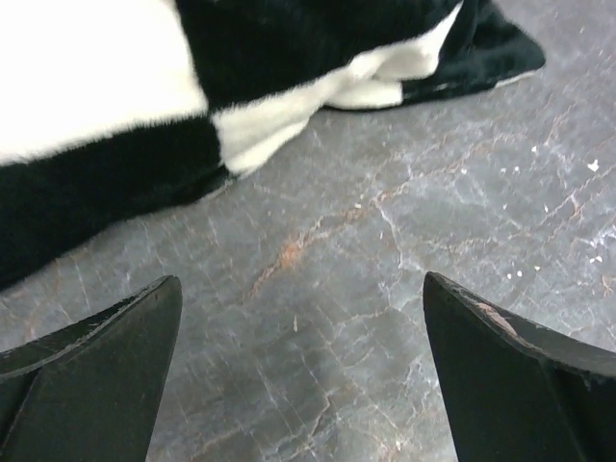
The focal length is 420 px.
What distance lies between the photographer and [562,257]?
252 millimetres

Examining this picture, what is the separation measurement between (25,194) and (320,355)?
5.44 inches

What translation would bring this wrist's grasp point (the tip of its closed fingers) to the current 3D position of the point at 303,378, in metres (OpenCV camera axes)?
(0.000, 0.050, 0.044)

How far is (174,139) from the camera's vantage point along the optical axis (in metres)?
0.148

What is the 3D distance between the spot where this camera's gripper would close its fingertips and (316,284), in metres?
0.067

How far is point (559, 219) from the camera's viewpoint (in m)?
0.264

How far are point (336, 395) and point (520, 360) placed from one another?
124 mm

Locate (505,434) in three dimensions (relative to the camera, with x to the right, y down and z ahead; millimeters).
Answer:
(43, 44, 89)

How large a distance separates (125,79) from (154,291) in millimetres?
64

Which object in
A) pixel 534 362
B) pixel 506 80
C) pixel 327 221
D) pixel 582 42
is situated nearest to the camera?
pixel 534 362

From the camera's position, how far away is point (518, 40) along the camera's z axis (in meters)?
0.308

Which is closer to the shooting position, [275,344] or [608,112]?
[275,344]

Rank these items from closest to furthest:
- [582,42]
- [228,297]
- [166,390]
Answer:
1. [166,390]
2. [228,297]
3. [582,42]

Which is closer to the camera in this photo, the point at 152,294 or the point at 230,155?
the point at 152,294

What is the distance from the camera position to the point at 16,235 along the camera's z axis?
150 millimetres

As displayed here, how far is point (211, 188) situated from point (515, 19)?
30.9cm

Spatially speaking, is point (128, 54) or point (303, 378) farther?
point (303, 378)

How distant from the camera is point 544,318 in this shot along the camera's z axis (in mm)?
231

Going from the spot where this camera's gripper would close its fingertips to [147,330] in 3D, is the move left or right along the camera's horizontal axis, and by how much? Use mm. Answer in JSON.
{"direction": "left", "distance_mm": 42}

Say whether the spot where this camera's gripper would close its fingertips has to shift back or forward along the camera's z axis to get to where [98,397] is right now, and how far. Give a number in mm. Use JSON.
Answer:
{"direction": "back", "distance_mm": 60}

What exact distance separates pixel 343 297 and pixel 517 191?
5.59 inches

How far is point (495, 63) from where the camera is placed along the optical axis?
29.6cm

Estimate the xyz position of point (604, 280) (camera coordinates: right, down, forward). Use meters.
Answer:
(0.180, 0.030, 0.250)

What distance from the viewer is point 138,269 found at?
20.1cm

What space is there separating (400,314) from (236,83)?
0.140 meters

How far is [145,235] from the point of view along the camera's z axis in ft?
0.686

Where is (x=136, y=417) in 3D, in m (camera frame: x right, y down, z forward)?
(-0.045, 0.049, 0.108)
